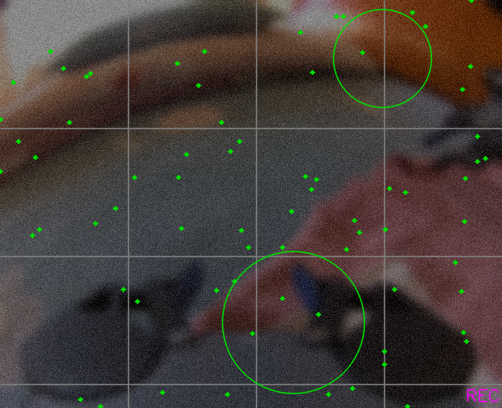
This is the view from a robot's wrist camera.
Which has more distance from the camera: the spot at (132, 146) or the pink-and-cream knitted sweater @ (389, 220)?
spot at (132, 146)
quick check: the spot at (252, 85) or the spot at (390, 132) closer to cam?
spot at (390, 132)
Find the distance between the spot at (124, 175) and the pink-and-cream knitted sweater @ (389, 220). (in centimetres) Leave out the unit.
33.4
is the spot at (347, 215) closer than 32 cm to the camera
Yes
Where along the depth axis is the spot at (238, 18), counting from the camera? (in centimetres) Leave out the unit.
49.0
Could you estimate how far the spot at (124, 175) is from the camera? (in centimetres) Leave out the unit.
29.5
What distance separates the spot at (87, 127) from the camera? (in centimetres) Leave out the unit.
44.3
